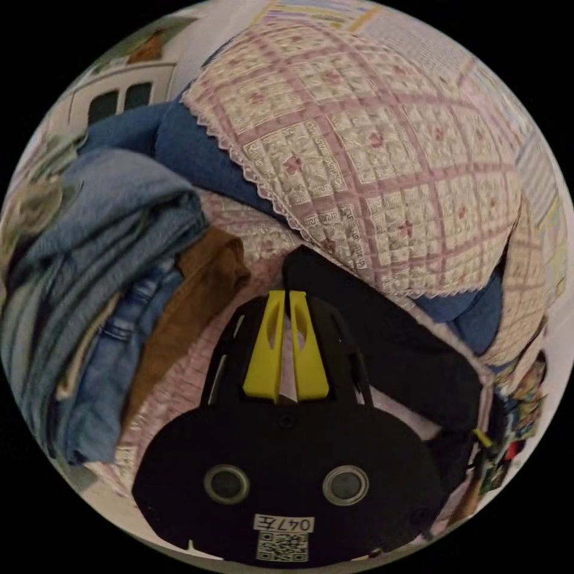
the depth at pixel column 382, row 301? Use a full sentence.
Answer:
In this image, the depth of pixel column 382, row 301 is roughly 369 mm.
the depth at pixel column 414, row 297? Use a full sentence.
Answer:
In this image, the depth of pixel column 414, row 297 is roughly 364 mm.
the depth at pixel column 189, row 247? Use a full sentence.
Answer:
In this image, the depth of pixel column 189, row 247 is roughly 223 mm.
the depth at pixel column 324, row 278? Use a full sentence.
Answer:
In this image, the depth of pixel column 324, row 278 is roughly 340 mm.
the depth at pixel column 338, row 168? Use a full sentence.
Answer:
In this image, the depth of pixel column 338, row 168 is roughly 245 mm.
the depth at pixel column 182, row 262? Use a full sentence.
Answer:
In this image, the depth of pixel column 182, row 262 is roughly 215 mm.
